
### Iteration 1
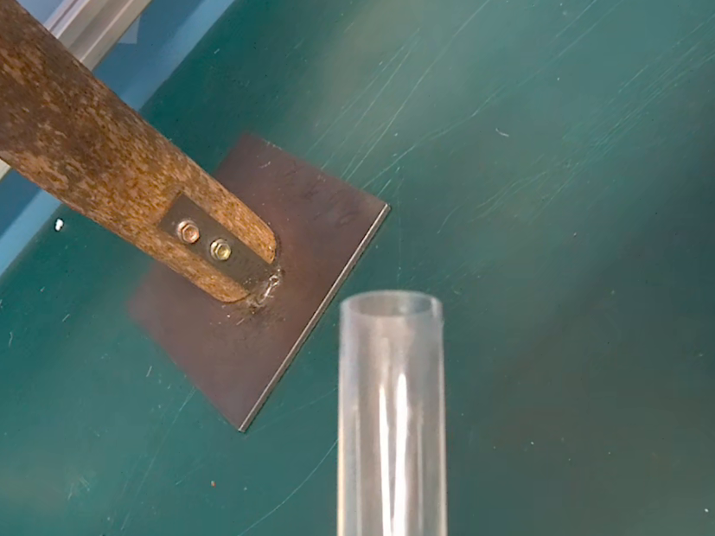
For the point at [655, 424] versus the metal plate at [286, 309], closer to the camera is the point at [655, 424].

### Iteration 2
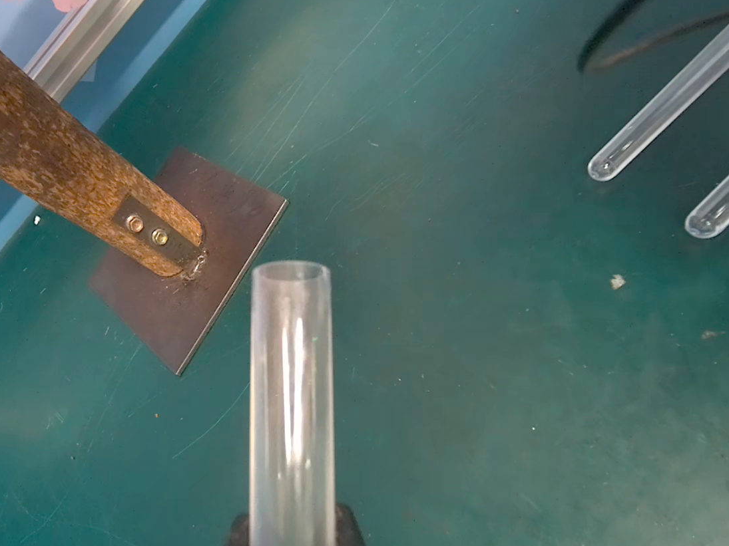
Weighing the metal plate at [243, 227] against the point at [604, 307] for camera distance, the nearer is the point at [604, 307].
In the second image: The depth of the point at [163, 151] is 37.3 centimetres.
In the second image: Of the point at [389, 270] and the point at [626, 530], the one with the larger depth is the point at [389, 270].
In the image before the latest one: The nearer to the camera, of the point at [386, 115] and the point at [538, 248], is the point at [538, 248].
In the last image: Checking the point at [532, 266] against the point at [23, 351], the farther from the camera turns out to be the point at [23, 351].
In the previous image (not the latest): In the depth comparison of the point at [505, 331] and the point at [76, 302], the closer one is the point at [505, 331].
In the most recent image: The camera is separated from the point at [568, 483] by 21.4 centimetres.
